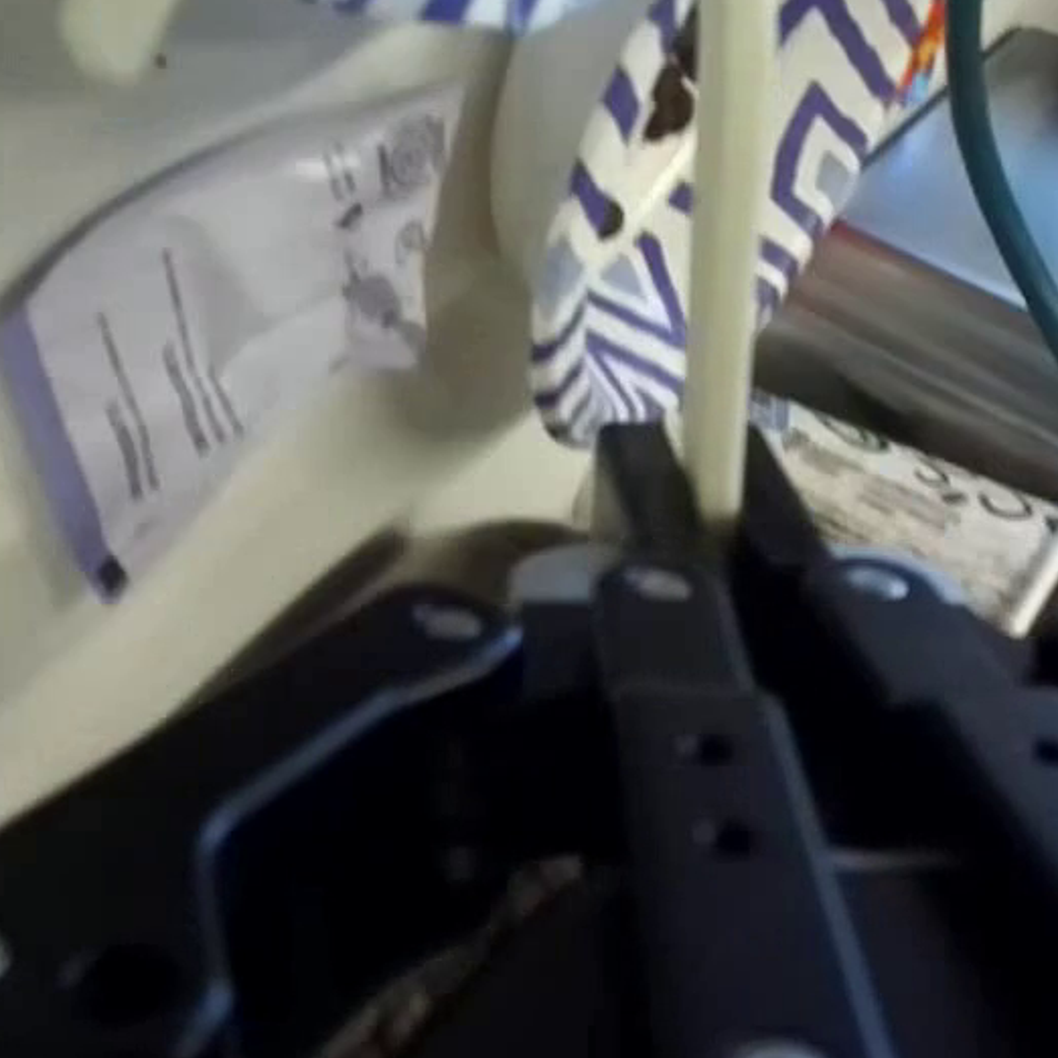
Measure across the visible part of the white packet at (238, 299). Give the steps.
Physical size ~ 7.6 cm
Opposite edges: (31, 463), (453, 130)
Size in the image = sqrt((453 - 31)**2 + (463 - 130)**2) = 538 px
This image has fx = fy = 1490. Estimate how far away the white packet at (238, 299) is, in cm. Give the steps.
Depth = focal length * physical size / size in the image = 1490 * 7.6 / 538 = 21.0 cm
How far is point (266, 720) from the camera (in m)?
0.107
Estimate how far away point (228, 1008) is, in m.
0.089
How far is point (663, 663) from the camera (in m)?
0.112
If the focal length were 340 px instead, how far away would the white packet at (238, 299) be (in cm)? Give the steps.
Depth = focal length * physical size / size in the image = 340 * 7.6 / 538 = 4.8 cm
